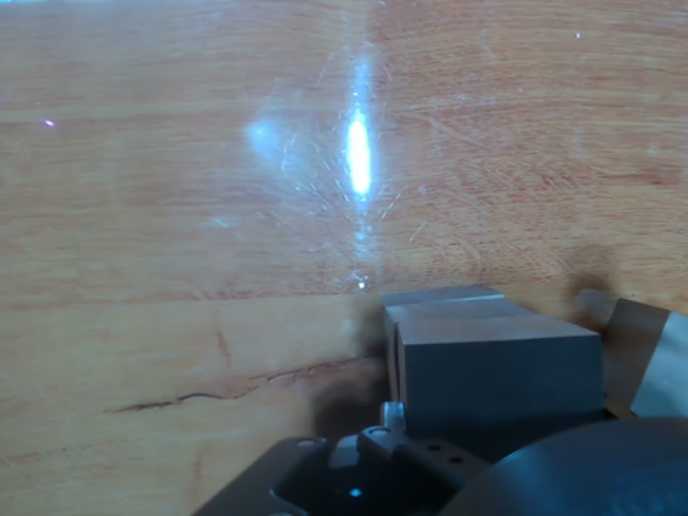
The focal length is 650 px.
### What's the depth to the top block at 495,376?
171 millimetres

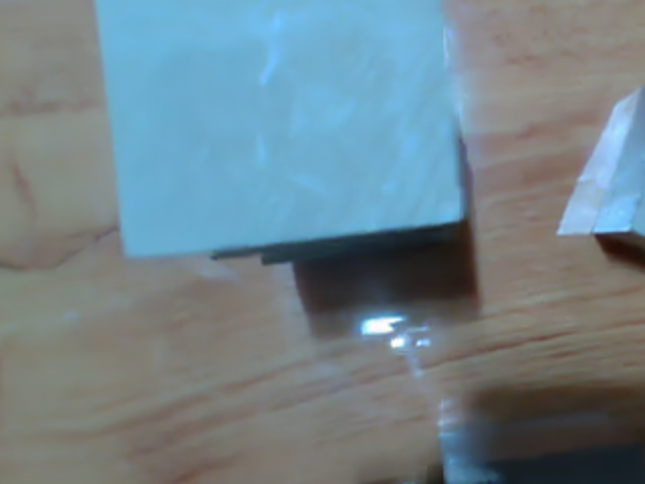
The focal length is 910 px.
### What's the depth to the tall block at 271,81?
155 millimetres

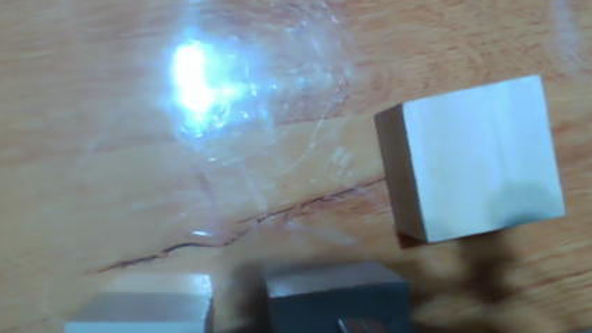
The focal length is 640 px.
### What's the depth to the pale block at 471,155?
273 millimetres

